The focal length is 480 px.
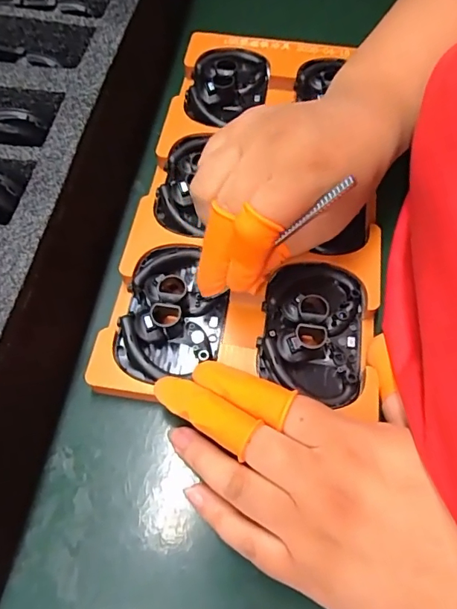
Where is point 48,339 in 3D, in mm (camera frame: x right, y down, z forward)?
(-86, 17, 229)

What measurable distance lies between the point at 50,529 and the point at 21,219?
151 mm

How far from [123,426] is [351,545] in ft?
0.419

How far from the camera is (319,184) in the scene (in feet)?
0.735

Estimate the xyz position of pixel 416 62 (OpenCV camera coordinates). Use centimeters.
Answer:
(10.6, -13.6, 26.9)

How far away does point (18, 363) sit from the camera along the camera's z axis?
0.207 meters

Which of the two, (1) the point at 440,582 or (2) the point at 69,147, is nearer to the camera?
(1) the point at 440,582

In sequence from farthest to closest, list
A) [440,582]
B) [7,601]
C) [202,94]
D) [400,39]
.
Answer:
[202,94] → [400,39] → [7,601] → [440,582]

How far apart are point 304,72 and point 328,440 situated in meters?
0.285

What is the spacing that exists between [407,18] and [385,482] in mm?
269

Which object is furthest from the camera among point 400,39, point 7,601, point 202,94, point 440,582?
point 202,94

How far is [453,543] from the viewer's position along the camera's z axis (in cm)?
19.1

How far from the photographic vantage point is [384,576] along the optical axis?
19.7 centimetres

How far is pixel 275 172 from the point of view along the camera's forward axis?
222mm

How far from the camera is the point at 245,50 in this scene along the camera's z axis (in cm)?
38.8

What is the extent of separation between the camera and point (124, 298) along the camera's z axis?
0.290 meters

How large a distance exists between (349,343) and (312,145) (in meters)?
0.114

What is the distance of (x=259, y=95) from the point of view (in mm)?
375

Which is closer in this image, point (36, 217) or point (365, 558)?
point (365, 558)

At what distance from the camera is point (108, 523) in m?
0.236

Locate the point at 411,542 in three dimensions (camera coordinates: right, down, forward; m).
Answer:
(0.074, 0.097, 0.194)

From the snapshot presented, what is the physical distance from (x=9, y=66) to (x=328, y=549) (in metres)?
0.302

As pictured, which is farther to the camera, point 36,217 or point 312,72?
point 312,72
